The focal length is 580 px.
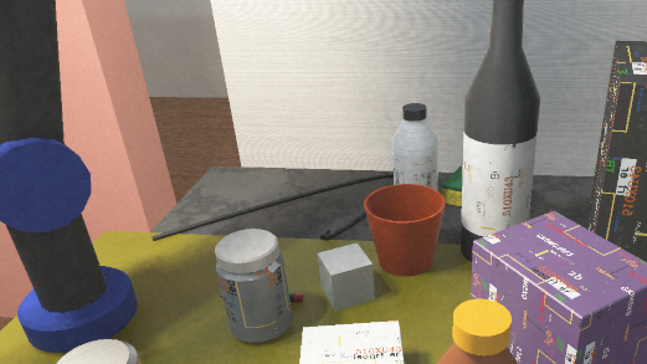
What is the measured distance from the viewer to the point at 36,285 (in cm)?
58.2

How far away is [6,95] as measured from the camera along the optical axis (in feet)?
1.666

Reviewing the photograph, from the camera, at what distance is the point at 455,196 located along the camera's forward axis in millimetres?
768

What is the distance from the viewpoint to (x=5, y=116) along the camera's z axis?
513 mm

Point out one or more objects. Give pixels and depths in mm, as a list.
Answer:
- box (640, 144): 482 mm
- bottle (499, 124): 566 mm
- jar (253, 285): 533 mm

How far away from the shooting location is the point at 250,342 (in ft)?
1.847

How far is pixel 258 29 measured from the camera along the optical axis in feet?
3.227
